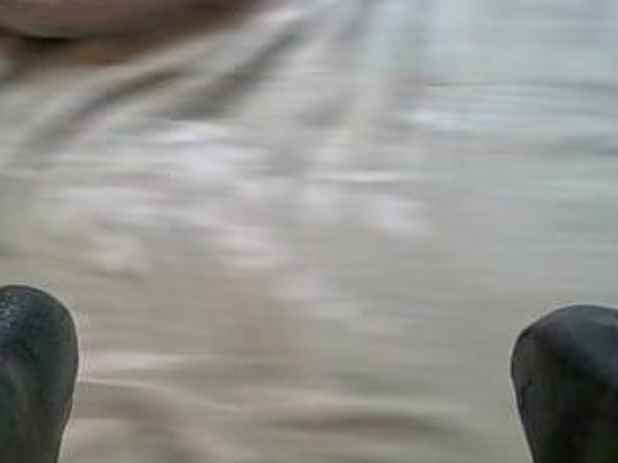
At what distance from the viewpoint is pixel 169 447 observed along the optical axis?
1.243 feet

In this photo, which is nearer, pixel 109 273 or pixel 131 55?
pixel 109 273

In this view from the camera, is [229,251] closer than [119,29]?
Yes

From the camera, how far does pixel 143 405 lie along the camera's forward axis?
15.38 inches

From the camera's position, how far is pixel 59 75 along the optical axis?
55.1cm

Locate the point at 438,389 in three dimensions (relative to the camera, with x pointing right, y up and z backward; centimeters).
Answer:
(6.5, -8.1, -41.7)

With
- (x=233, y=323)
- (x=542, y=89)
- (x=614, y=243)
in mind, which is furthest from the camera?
(x=542, y=89)

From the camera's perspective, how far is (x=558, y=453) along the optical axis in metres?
0.091

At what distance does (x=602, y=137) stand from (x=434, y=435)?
0.272 metres

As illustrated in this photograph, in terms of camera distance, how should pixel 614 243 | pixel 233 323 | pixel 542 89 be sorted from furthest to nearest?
pixel 542 89 → pixel 614 243 → pixel 233 323

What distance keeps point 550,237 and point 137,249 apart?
0.246m

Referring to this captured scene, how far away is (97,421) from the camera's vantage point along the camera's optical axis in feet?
1.258

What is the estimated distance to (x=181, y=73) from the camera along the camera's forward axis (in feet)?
1.864

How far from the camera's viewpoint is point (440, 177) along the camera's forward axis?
0.527 m

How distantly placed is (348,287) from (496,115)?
19.2cm

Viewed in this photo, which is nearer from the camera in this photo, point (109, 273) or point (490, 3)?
point (109, 273)

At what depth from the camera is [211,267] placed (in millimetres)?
454

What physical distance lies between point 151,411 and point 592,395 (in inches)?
13.07

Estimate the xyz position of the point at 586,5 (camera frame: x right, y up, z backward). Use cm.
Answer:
(21.7, 17.9, -67.5)

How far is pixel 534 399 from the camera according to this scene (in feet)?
0.330

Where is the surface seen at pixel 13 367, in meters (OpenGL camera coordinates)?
(-0.029, -0.013, -0.077)

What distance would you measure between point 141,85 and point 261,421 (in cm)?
26.9

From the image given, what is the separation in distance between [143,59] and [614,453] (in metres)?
0.536
